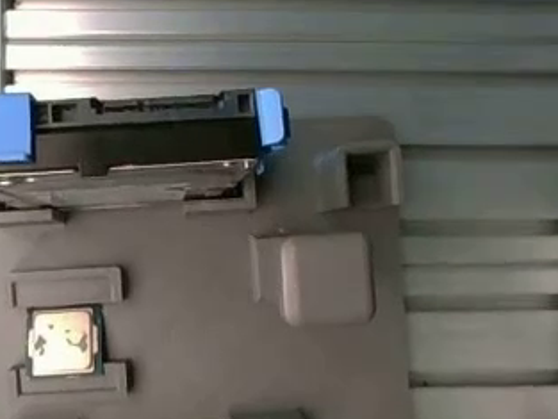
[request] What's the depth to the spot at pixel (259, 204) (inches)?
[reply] 14.4
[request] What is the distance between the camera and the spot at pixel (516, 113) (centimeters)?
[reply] 39.5
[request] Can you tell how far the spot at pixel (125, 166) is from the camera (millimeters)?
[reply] 211
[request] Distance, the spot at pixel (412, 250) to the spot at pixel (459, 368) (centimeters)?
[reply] 6.7
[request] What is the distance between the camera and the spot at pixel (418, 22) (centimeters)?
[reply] 39.0
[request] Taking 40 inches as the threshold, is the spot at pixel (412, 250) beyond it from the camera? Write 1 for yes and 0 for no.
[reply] 0
